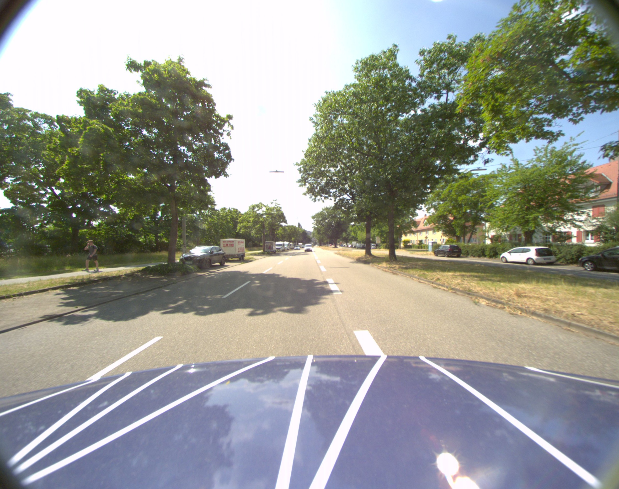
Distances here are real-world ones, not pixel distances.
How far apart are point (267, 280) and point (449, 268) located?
970 cm

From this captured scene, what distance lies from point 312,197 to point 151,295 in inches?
628

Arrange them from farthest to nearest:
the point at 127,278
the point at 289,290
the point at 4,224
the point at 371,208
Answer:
the point at 4,224
the point at 371,208
the point at 127,278
the point at 289,290

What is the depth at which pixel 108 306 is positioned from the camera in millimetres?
6608

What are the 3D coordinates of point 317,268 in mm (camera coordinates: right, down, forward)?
(500, 1514, 15360)

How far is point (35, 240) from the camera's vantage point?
21928 millimetres

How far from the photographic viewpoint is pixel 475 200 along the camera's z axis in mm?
28449

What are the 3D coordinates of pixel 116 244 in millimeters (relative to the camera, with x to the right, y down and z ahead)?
(-25667, -366, 28789)

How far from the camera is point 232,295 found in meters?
7.64

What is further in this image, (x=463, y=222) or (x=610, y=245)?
(x=463, y=222)

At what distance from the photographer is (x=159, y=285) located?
9.89 metres

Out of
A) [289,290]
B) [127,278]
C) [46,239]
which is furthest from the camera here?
[46,239]

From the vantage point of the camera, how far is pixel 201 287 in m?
9.33

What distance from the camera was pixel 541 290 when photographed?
6.19 m

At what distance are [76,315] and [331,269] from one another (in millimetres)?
11565

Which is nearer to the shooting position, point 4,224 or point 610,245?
point 610,245

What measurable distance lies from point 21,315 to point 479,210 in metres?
36.9

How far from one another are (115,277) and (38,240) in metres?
21.8

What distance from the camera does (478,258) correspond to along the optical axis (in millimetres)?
26149

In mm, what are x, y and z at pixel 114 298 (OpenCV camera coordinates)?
(-6800, 1782, 7553)

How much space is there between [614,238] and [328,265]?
20.2 metres

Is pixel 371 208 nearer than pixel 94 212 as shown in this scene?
Yes

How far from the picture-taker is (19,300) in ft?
22.4
